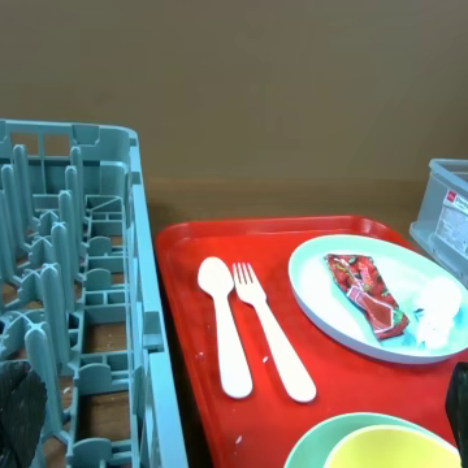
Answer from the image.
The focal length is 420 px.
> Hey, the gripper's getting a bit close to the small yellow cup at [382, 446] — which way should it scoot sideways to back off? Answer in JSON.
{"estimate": "left"}
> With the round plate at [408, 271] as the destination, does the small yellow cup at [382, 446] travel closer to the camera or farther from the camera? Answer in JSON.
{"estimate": "farther"}
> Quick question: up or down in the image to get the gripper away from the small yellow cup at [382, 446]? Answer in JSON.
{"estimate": "up"}
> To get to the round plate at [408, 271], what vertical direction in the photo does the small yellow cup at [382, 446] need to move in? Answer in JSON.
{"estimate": "up"}
